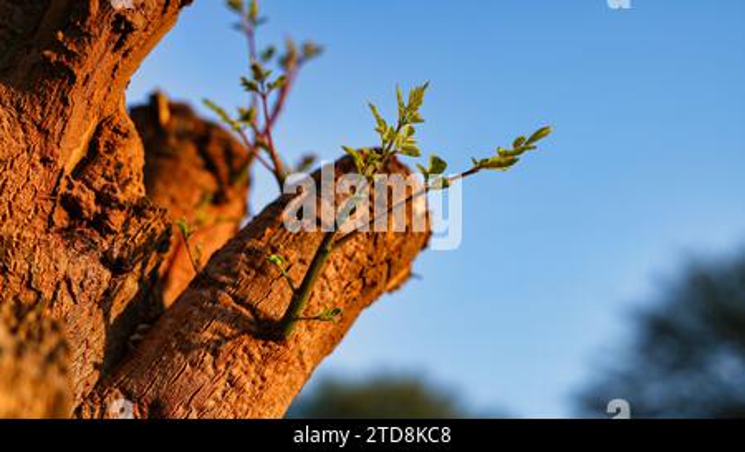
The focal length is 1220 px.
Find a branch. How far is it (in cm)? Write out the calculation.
Pixel: (240, 318)
Edges: (78, 414), (413, 232)
Span in pixels = sqrt((413 - 78)^2 + (414 - 232)^2) = 381 px
Physical span ≈ 19.5 cm
Depth = focal length * physical span / span in pixels = 1220 * 19.5 / 381 = 62.4 cm
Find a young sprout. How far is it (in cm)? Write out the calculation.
Pixel: (187, 245)
Edges: (181, 217), (201, 270)
Span in pixels = sqrt((201 - 181)^2 + (270 - 217)^2) = 57 px
Physical span ≈ 3.0 cm
Depth = focal length * physical span / span in pixels = 1220 * 3.0 / 57 = 64.2 cm
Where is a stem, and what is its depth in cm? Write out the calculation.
Pixel: (404, 202)
Edges: (333, 244), (479, 168)
Span in pixels = sqrt((479 - 333)^2 + (244 - 168)^2) = 165 px
Physical span ≈ 8.1 cm
Depth = focal length * physical span / span in pixels = 1220 * 8.1 / 165 = 59.9 cm
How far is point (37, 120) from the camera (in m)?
0.600
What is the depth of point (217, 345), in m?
0.612
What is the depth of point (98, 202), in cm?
63.0
